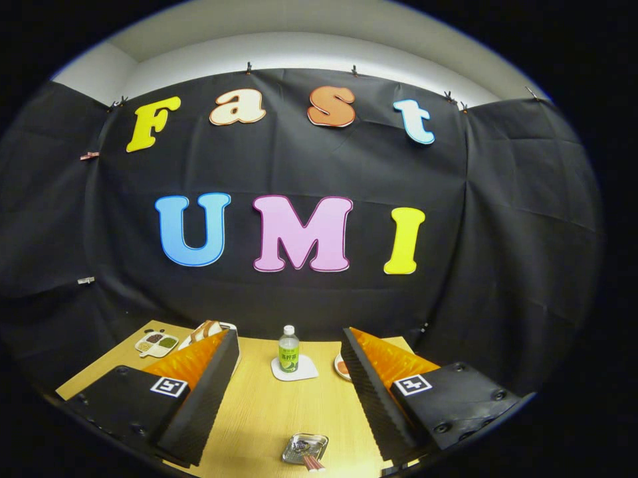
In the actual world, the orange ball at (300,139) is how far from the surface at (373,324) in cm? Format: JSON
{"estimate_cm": null}
Give the pixel coordinates of a divided white dish. Format: JSON
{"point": [156, 343]}
Assess if the surface at (271,230) is at a larger distance from the camera than the green-labelled bottle. Format: JSON
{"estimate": true}
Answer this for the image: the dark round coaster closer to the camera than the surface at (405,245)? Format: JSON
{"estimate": null}
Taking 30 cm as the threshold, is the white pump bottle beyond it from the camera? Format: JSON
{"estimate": null}
